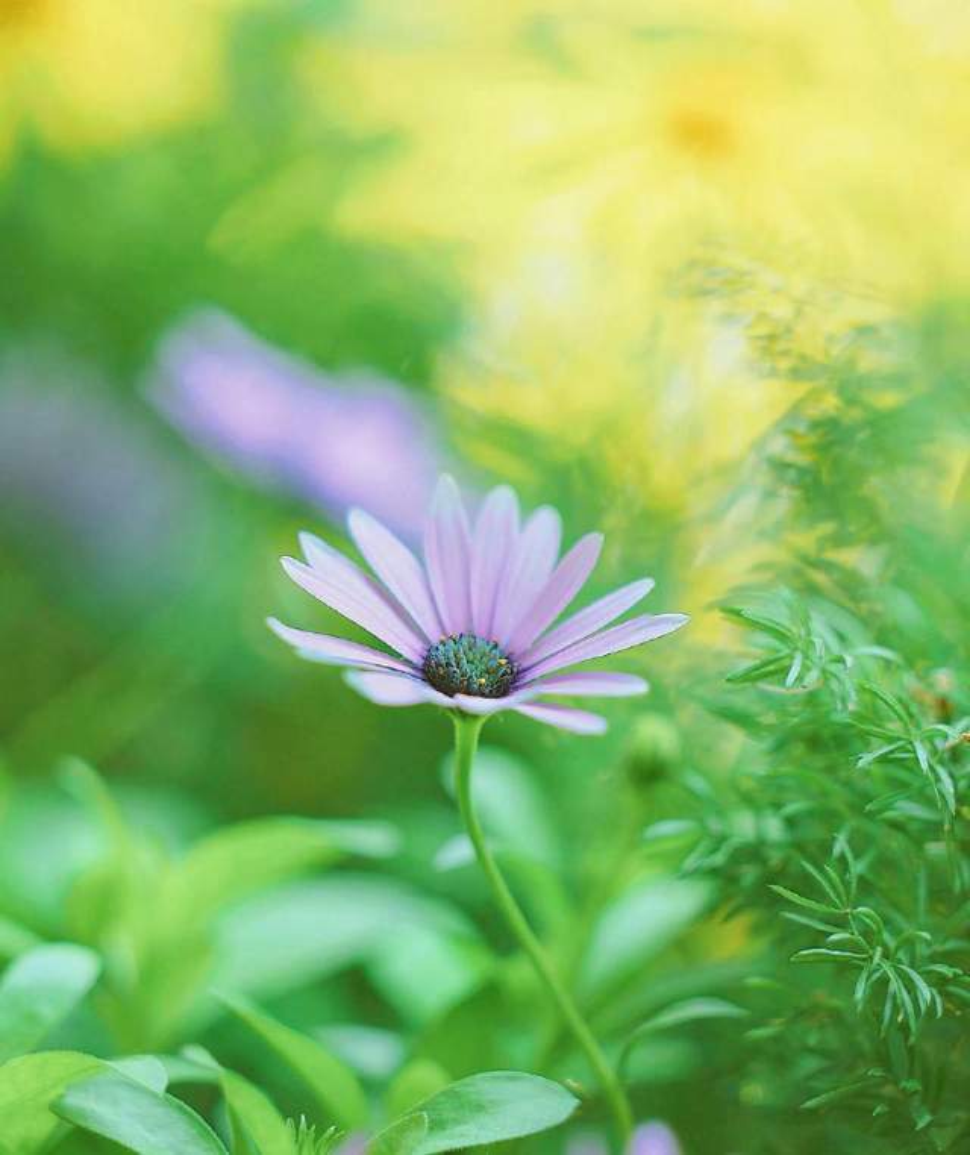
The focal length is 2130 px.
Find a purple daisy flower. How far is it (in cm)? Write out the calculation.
Pixel: (473, 613)
Endpoints: (288, 573), (676, 628)
Apparent span = sqrt((676 - 288)**2 + (628 - 573)**2) = 392 px
Actual span ~ 5.5 cm
Depth = focal length * actual span / apparent span = 2130 * 5.5 / 392 = 29.9 cm
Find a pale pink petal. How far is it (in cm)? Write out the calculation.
Pixel: (608, 643)
Endpoints: (522, 675), (685, 614)
Apparent span = sqrt((685 - 522)**2 + (675 - 614)**2) = 174 px
Actual span ~ 2.2 cm
Depth = focal length * actual span / apparent span = 2130 * 2.2 / 174 = 26.9 cm
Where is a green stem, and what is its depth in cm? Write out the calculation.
Pixel: (525, 931)
Endpoints: (455, 713), (625, 1143)
Apparent span = sqrt((625 - 455)**2 + (1143 - 713)**2) = 462 px
Actual span ~ 6.4 cm
Depth = focal length * actual span / apparent span = 2130 * 6.4 / 462 = 29.5 cm
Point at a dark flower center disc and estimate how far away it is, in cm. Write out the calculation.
Pixel: (469, 667)
Endpoints: (425, 658), (514, 675)
Apparent span = sqrt((514 - 425)**2 + (675 - 658)**2) = 91 px
Actual span ~ 1.3 cm
Depth = focal length * actual span / apparent span = 2130 * 1.3 / 91 = 30.4 cm
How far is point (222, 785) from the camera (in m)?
0.52
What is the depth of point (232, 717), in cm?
55.0
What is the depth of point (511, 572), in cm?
31.0
